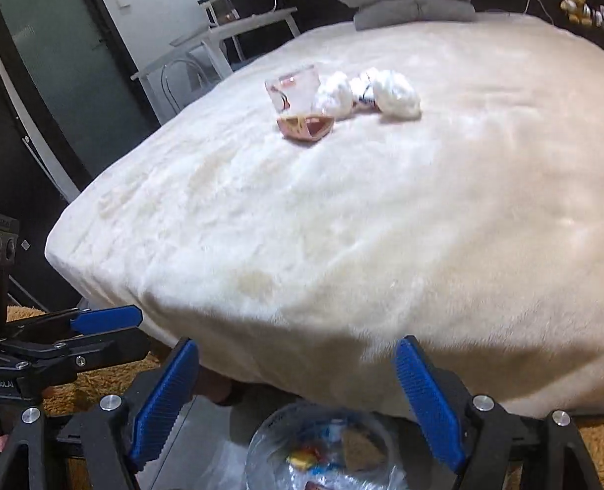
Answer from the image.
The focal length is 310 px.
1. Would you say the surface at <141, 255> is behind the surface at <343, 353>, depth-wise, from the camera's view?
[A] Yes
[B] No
A
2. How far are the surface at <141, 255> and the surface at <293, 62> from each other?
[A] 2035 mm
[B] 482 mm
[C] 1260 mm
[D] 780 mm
D
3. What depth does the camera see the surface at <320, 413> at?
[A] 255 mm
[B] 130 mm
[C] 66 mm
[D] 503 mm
D
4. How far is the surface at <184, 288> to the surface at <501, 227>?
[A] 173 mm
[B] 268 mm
B
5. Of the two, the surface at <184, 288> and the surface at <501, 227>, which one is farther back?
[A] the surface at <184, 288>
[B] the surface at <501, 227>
A
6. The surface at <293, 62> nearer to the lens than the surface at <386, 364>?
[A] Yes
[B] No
B
